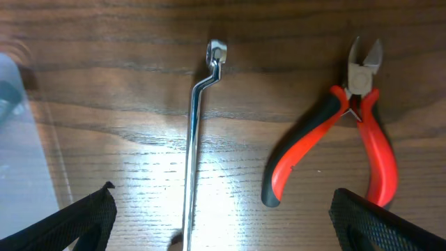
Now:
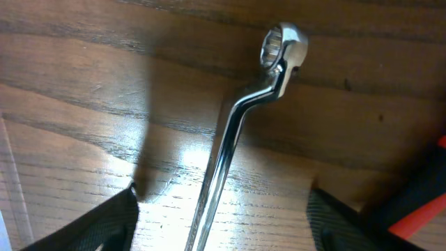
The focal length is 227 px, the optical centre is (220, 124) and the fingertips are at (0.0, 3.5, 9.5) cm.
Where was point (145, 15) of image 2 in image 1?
[137, 47]
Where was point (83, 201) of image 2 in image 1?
[109, 177]
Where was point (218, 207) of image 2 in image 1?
[201, 166]
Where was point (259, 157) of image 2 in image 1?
[222, 125]
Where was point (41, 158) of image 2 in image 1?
[79, 150]
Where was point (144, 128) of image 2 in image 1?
[145, 117]
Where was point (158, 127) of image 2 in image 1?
[153, 114]
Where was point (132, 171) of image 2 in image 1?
[140, 149]
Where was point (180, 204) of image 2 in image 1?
[175, 168]
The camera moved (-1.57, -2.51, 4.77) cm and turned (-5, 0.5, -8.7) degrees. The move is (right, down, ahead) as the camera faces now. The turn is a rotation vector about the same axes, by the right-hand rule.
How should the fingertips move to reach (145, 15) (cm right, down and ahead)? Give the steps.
Match in image 1: (137, 47)
Lens distortion: small
Without the rotation = (137, 47) rotated by (5, -0.5, 8.7) degrees = (146, 11)
Disparity in y = 11 − 15 = -4 px, too small to triangulate
Depth ≈ 7.5 cm
Right of the camera = (x − centre x) × depth / focal length = (145 − 220) × 7.5 / 227 = -2.5 cm
Down from the camera = (y − centre y) × depth / focal length = (15 − 124) × 7.5 / 227 = -3.6 cm
Offset = (right, down, depth) − fingertips = (-2.5, -3.6, 7.5) − (0.0, 3.5, 9.5) = (-2.5, -7.1, -2.0) cm
Is that point where the fingertips would close? no
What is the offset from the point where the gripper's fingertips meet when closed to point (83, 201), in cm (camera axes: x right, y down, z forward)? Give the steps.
Match in image 1: (109, 177)
Lens distortion: small
Without the rotation = (109, 177) rotated by (5, -0.5, 8.7) degrees = (103, 139)
Disparity in y = 139 − 201 = -62 px
Pixels from centre = 139 − 124 = 15 px
Depth = (focal length × move down − pixels from centre × move ahead) / disparity = (227 × (-2.51) − 15 × 4.77) / (-62) = (-569.77 − 71.55) / (-62) = -641.32 / (-62) = 10.3 cm
Right of the camera = (x − centre x) × depth / focal length = (83 − 220) × 10.3 / 227 = -6.2 cm
Down from the camera = (y − centre y) × depth / focal length = (201 − 124) × 10.3 / 227 = 3.5 cm
Offset = (right, down, depth) − fingertips = (-6.2, 3.5, 10.3) − (0.0, 3.5, 9.5) = (-6.2, 0.0, 0.8) cm
Is that point where the fingertips would close? no
